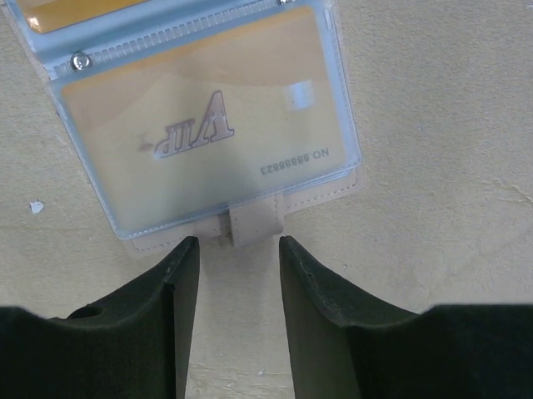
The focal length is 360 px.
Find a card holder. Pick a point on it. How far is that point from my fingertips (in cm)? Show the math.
Where the fingertips would meet: pixel (238, 242), depth ~ 15.0 cm
Card holder: pixel (202, 100), depth ~ 12.8 cm
Ahead = object depth - fingertip depth = 12.8 - 15.0 = -2.2 cm
Right of the fingertips ~ -1.2 cm
Down from the fingertips ~ -5.2 cm
Straight-line distance = sqrt(ahead**2 + right**2 + down**2) = sqrt((-2.2)**2 + (-1.2)**2 + (-5.2)**2) = 5.8 cm
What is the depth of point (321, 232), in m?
0.164
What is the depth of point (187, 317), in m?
0.111
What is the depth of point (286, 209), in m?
0.156
